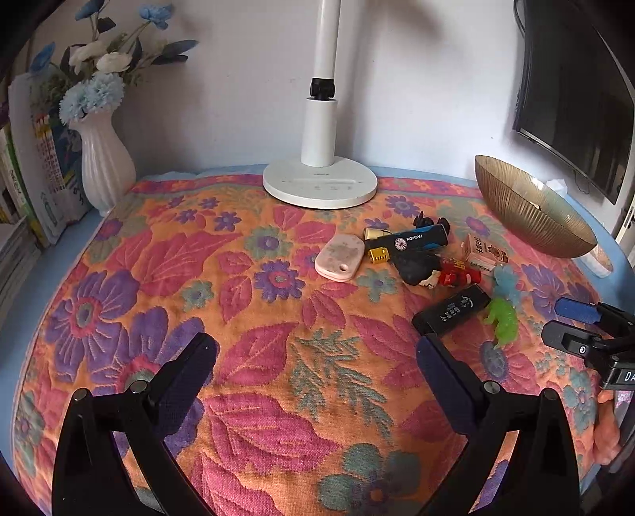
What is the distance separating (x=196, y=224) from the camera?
0.780 feet

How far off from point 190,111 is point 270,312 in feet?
1.234

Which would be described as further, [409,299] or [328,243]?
[328,243]

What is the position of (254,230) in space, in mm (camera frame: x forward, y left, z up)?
(237, 60, 35)

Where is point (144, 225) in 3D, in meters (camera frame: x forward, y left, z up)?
(0.236, 0.202, 0.048)

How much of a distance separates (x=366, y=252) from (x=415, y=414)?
0.145 meters

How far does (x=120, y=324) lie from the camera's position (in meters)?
0.140

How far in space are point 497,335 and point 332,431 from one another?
14.2 centimetres

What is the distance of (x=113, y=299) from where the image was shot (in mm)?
154

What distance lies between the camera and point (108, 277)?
0.171m

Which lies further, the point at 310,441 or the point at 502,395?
the point at 310,441

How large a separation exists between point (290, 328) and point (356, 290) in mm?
61

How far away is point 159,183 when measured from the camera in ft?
1.004

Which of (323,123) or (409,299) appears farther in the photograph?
(323,123)

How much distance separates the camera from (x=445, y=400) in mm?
71

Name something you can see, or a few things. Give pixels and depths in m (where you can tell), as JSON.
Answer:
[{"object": "bowl", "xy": [528, 214]}, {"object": "dark monitor", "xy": [572, 99]}, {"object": "pink case", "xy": [339, 257], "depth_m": 0.202}]

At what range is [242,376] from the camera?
13.3cm

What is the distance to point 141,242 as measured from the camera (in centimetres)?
21.2
